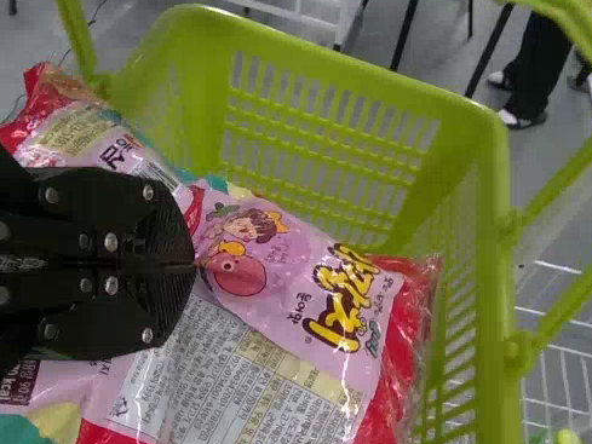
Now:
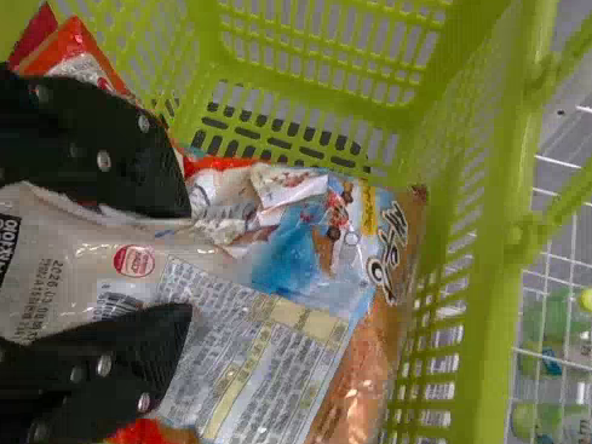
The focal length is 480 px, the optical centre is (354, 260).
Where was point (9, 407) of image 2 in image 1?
on the gripper
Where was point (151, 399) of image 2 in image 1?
on the gripper
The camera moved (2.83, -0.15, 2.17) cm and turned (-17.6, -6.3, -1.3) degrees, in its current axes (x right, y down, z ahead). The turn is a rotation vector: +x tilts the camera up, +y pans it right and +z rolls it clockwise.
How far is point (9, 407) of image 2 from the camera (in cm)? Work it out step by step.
Same point in image 1: it moves with the camera, so can't triangulate
Depth by eye: about 11.5 cm
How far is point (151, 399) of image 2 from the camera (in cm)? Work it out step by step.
Same point in image 1: it moves with the camera, so can't triangulate
Depth by eye: about 14.9 cm
